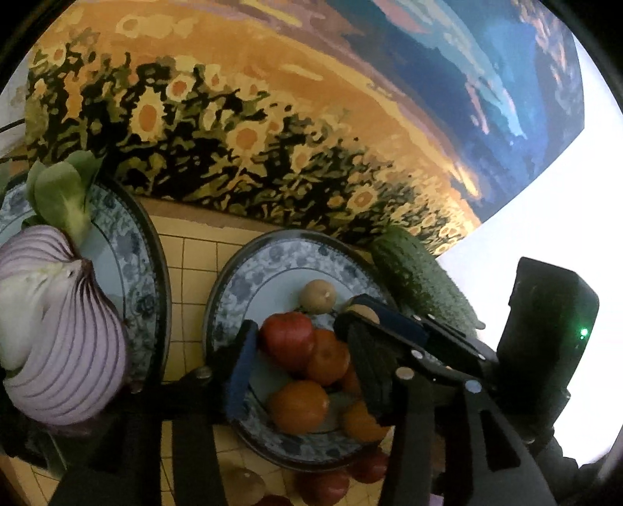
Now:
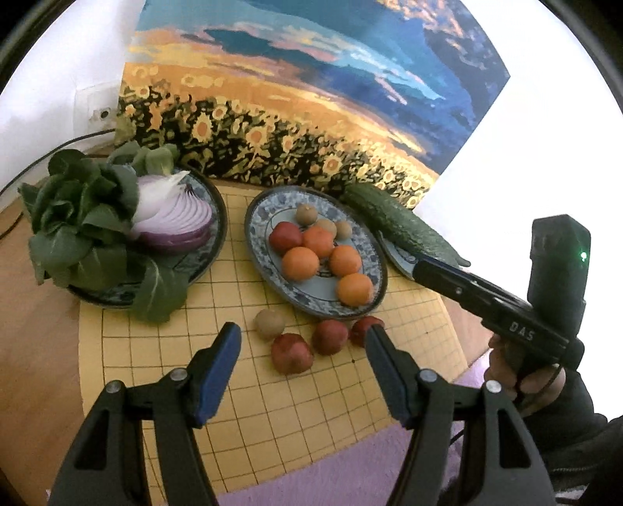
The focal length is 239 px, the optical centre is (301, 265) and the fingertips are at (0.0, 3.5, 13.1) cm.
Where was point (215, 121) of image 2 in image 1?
[172, 104]
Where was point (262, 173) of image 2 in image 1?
[250, 200]
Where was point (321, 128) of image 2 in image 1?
[363, 142]
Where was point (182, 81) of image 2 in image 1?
[118, 27]
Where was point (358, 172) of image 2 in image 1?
[394, 212]
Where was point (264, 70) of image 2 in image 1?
[282, 13]
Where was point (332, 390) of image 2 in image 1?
out of view
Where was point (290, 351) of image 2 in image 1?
out of view
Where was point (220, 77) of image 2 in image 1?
[189, 17]
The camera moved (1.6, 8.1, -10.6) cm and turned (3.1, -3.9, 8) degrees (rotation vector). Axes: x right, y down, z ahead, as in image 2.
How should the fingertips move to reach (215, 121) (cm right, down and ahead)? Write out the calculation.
In image 1: (172, 104)
Lens distortion: too large to triangulate
Depth ≈ 20.7 cm
Right of the camera ≈ -9.0 cm
Down from the camera ≈ -15.2 cm
Offset = (right, down, depth) - fingertips = (-9.0, -15.2, 20.7) - (0.0, 3.5, 13.1) = (-9.0, -18.7, 7.6) cm
Between the fingers? no
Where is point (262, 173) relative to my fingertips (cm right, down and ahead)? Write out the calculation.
In image 1: (250, 200)
Lens distortion: too large to triangulate
Depth ≈ 28.0 cm
Right of the camera ≈ -4.8 cm
Down from the camera ≈ -11.5 cm
Offset = (right, down, depth) - fingertips = (-4.8, -11.5, 28.0) - (0.0, 3.5, 13.1) = (-4.8, -15.0, 14.9) cm
Between the fingers? no
